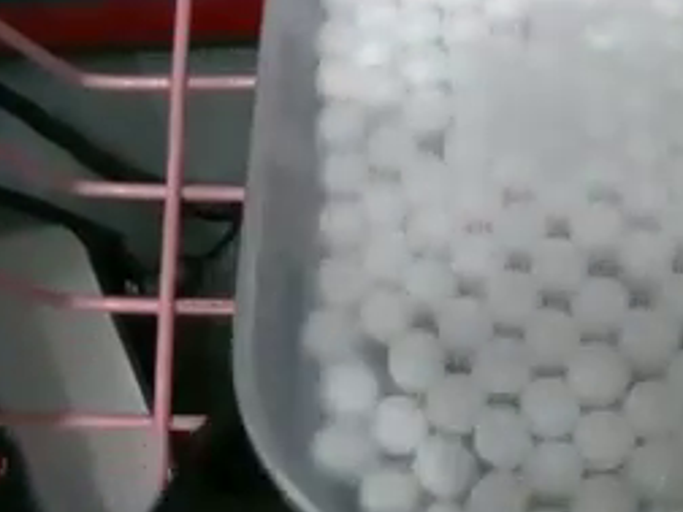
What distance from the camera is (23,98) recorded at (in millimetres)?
895

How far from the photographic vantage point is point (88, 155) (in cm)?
85.8

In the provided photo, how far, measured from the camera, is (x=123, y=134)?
0.872 meters

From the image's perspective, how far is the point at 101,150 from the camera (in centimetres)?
86.3

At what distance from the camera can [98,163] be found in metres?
0.854

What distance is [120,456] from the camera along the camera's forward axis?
608mm

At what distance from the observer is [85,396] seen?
24.41 inches

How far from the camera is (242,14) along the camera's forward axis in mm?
832

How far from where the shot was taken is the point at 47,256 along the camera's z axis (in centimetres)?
65.4
